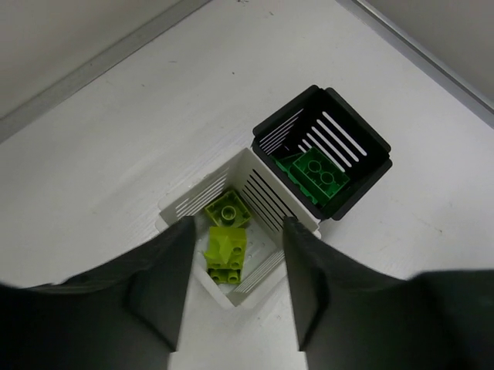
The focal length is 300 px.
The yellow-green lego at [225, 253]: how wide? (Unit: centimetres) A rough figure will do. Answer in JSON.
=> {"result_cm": 3}
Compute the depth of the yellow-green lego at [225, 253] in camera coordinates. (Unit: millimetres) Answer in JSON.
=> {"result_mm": 251}
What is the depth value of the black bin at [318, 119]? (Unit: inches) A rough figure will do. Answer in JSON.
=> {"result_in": 10}
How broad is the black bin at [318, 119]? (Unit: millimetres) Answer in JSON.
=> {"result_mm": 86}
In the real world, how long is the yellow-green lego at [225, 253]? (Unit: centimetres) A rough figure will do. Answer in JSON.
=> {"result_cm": 5}
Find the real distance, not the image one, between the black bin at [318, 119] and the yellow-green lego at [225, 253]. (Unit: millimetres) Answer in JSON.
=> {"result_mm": 139}
